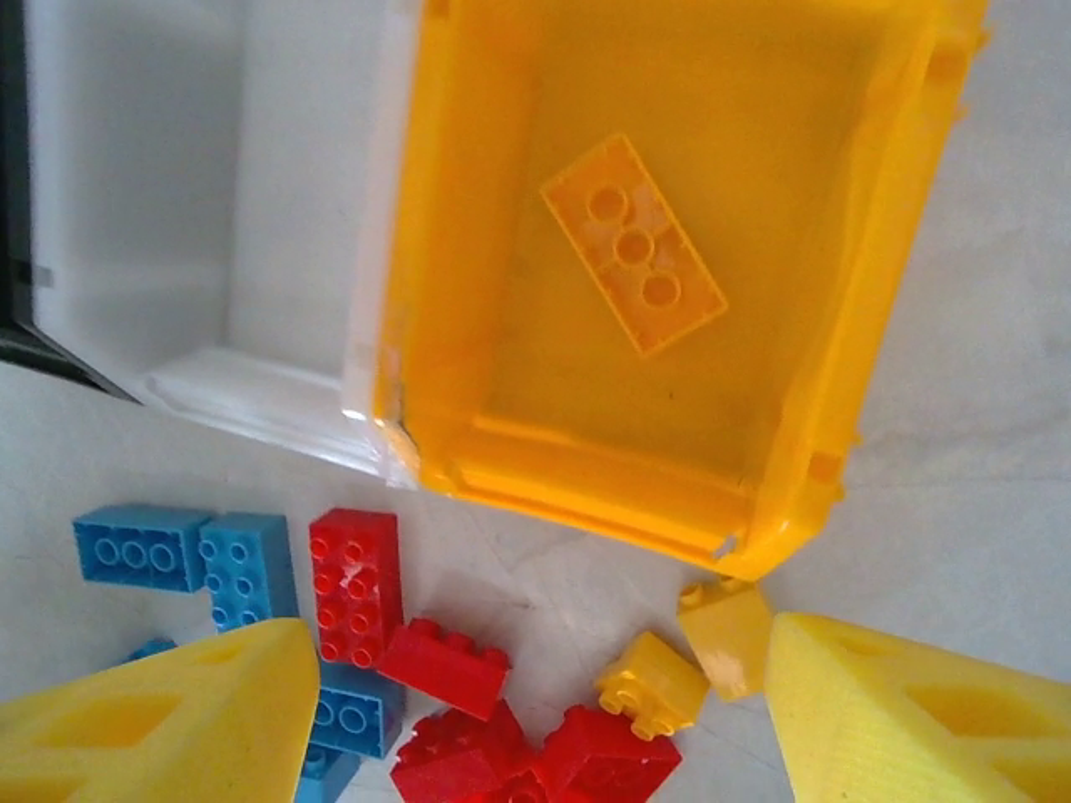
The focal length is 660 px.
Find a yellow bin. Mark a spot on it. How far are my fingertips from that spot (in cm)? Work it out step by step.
Where the fingertips would meet: pixel (538, 651), depth ≈ 9.3 cm
Yellow bin: pixel (675, 414), depth ≈ 23.5 cm
Ahead = object depth - fingertip depth = 23.5 - 9.3 = 14.2 cm
Right of the fingertips ≈ 5.1 cm
Down from the fingertips ≈ -3.1 cm
Total distance = √(ahead² + right² + down²) = √(14.2² + 5.1² + (-3.1)²) = 15.4 cm
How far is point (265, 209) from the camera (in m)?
0.263
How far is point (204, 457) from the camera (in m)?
0.303
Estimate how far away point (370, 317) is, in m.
0.175
